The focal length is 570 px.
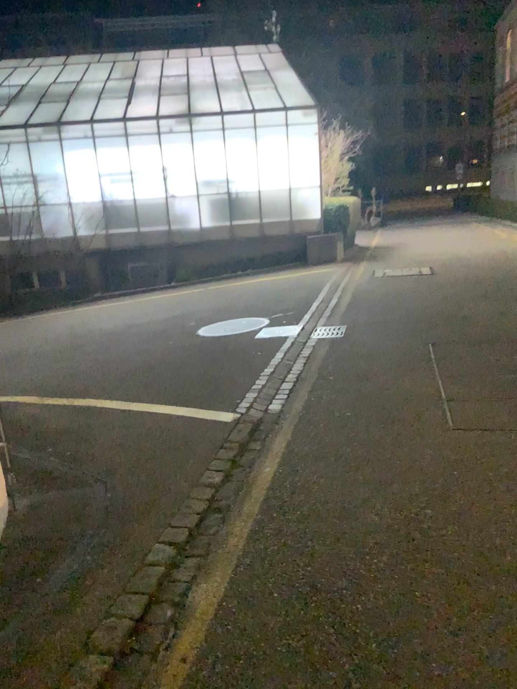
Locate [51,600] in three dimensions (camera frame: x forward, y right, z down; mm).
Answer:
(2346, -843, 1077)

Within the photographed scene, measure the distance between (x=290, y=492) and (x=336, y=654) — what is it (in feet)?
3.81

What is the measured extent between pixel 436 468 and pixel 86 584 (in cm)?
190

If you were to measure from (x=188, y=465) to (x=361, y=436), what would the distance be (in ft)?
3.68

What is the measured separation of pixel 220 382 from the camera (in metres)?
4.94

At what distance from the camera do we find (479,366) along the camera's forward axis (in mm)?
4805

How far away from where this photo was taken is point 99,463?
3.61 m

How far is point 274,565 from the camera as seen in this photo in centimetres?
249

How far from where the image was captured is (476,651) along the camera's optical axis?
6.29ft

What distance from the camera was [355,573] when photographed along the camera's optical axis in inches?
93.6

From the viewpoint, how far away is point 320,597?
88.7 inches

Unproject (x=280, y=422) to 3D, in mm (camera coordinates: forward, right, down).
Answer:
(4102, 162, 612)

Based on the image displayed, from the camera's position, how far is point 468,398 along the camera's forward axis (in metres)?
4.16

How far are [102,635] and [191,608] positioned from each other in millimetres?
344

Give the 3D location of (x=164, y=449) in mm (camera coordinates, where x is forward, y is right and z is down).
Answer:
(3768, -611, 739)

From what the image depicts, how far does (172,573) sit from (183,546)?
0.20 meters

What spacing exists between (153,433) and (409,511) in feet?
6.36

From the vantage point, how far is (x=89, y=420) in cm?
438
